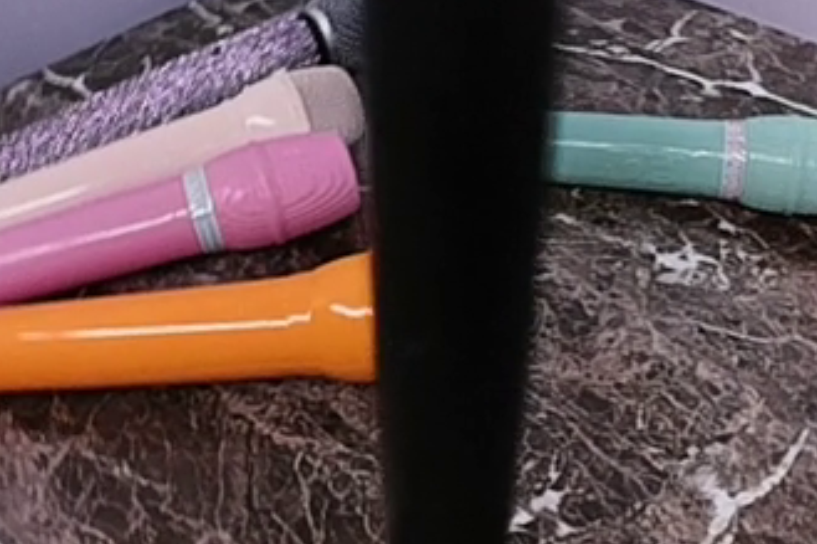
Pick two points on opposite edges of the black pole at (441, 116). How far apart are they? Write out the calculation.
Physical span ≈ 1.0 cm
Opposite edges: (371, 116), (545, 116)
Span in the image = 545 - 371 = 174 px
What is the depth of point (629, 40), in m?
0.511
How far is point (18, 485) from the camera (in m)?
0.260
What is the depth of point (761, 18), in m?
0.563
